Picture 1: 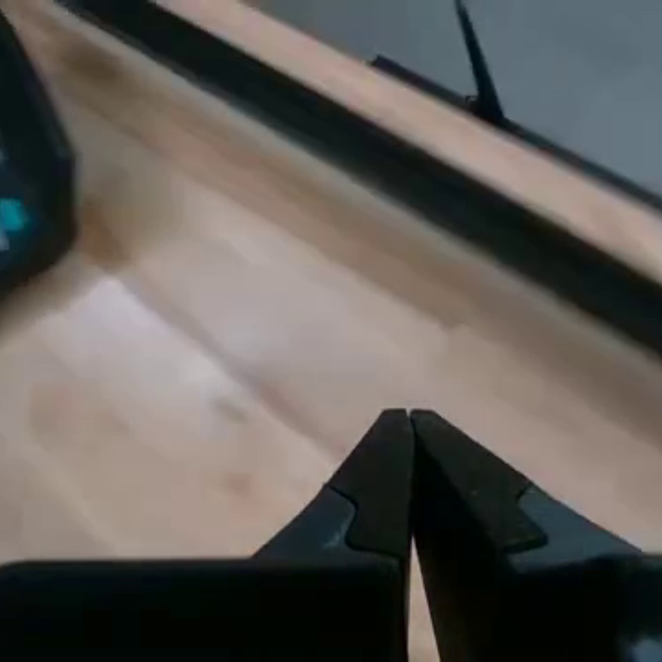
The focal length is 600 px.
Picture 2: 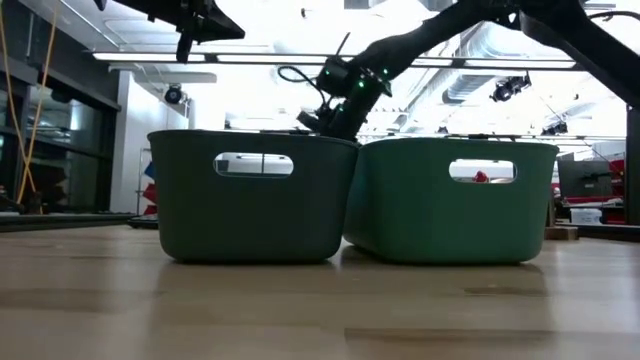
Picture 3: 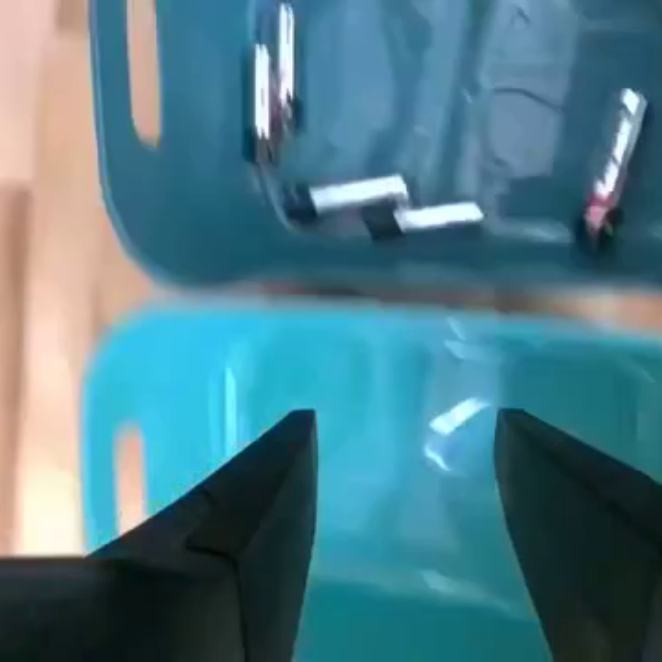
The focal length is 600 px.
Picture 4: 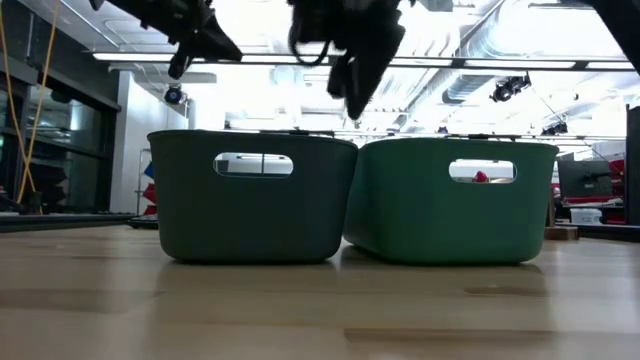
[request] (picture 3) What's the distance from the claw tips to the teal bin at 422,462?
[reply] 14.5 cm
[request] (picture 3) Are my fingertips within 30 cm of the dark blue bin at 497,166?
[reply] yes
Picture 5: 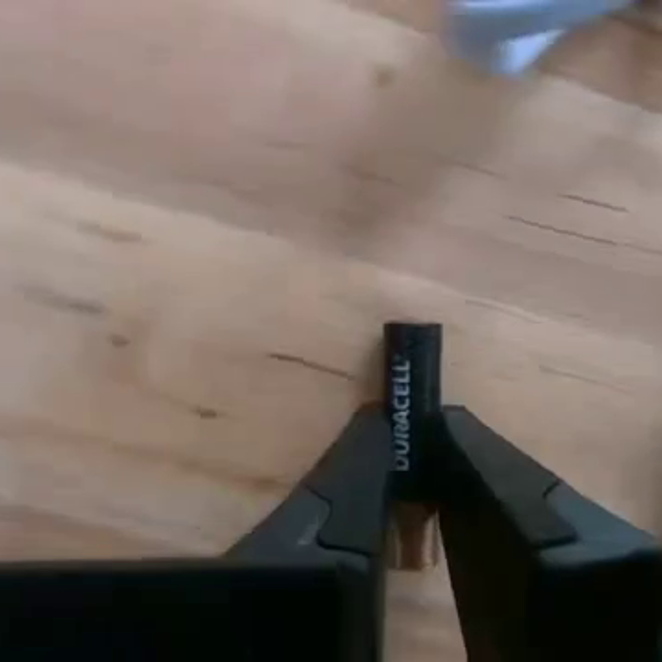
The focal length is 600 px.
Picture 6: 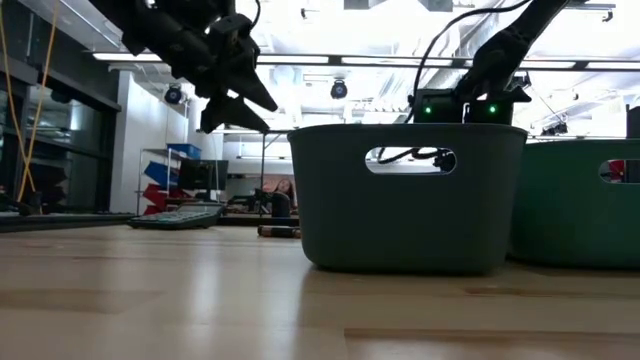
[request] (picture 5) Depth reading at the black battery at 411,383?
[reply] 9.9 cm
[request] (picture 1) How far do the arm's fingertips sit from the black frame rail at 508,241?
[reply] 12.9 cm
